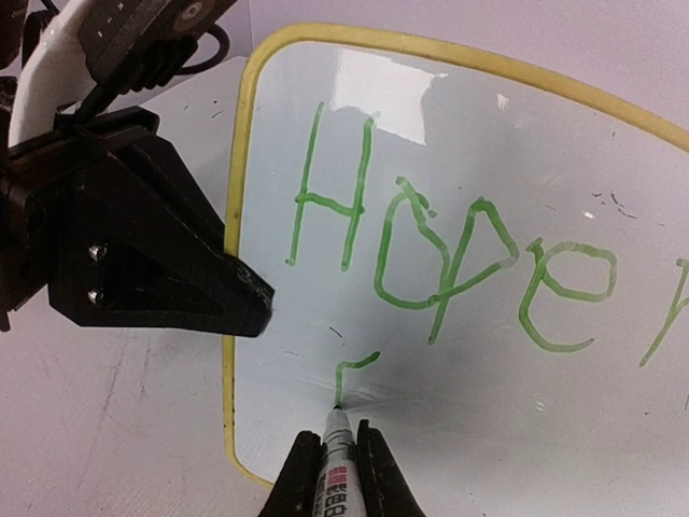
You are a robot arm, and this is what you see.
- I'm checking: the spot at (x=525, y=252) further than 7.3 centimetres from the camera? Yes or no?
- Yes
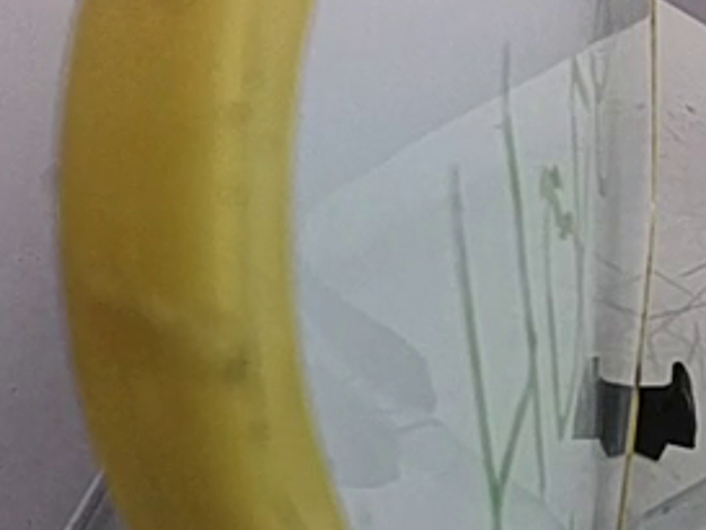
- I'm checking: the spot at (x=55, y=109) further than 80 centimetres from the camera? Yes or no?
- No
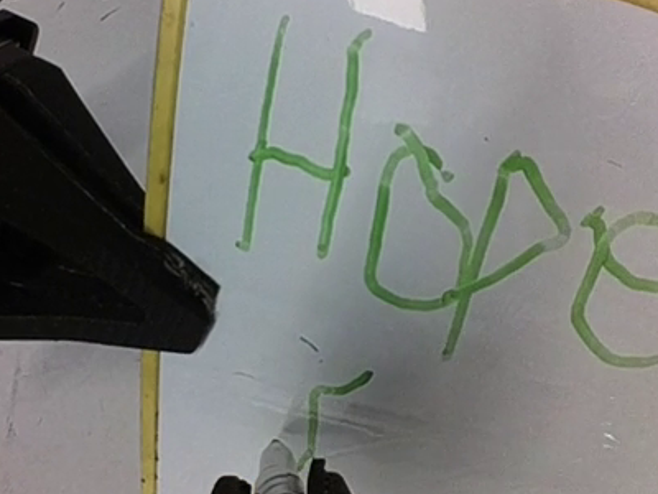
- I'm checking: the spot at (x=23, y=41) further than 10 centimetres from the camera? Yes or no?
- Yes
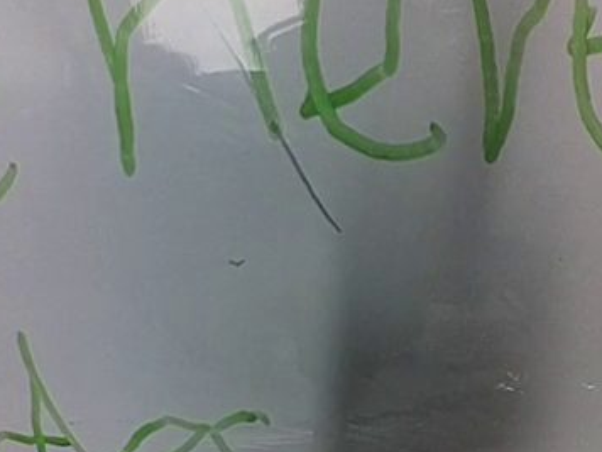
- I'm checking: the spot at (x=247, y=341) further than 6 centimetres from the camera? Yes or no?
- Yes
